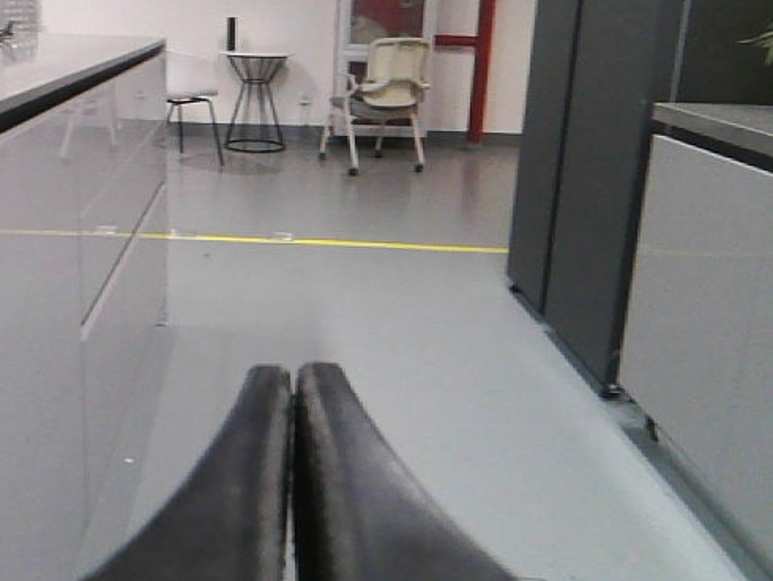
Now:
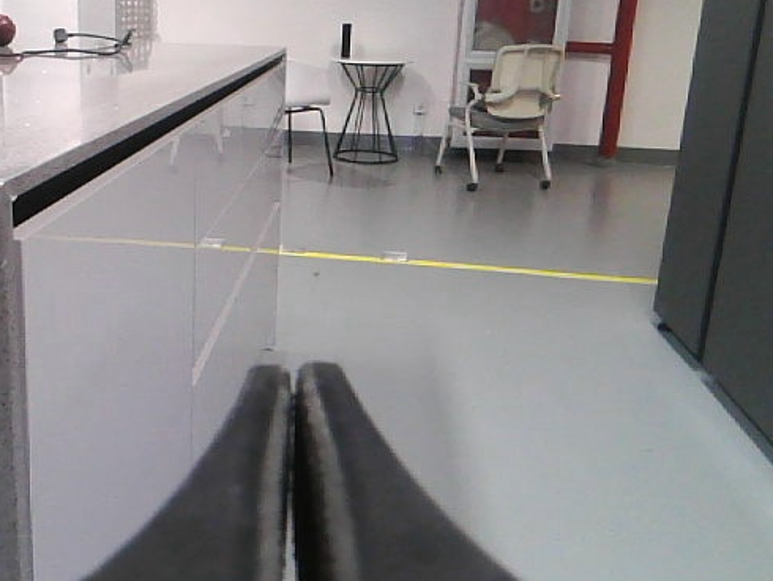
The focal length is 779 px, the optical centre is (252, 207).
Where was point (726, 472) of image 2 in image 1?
[562, 406]
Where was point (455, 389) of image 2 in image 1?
[332, 351]
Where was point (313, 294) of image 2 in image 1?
[203, 275]
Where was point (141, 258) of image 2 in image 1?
[26, 218]
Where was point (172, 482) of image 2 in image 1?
[64, 428]
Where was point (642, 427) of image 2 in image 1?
[493, 373]
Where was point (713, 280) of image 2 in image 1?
[552, 242]
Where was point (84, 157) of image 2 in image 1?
out of view
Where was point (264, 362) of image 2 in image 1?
[155, 338]
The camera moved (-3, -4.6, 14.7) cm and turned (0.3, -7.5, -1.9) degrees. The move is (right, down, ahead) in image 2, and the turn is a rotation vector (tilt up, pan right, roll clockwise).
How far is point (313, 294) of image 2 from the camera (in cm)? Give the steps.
Match in image 1: (203, 275)
Lens distortion: small
With the camera's turn undone = (203, 275) rotated by (-0.3, 7.5, 1.9) degrees = (303, 279)
Shift in y = 279 - 294 = -15 px
Pixels from centre = 279 - 207 = 72 px
Depth = (focal length * move down - pixels from centre * move ahead) / shift = (779 * (-4.6) - 72 * 14.7) / (-15) = (-3583.4 - 1058.4) / (-15) = -4641.8 / (-15) = 309.5 cm
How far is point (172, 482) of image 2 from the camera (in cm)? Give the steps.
Match in image 1: (64, 428)
Lens distortion: small
With the camera's turn undone = (64, 428) rotated by (-0.3, 7.5, 1.9) degrees = (162, 423)
Shift in y = 423 - 482 = -59 px
Pixels from centre = 423 - 207 = 216 px
Depth = (focal length * move down - pixels from centre * move ahead) / shift = (779 * (-4.6) - 216 * 14.7) / (-59) = (-3583.4 - 3175.2) / (-59) = -6758.6 / (-59) = 114.6 cm
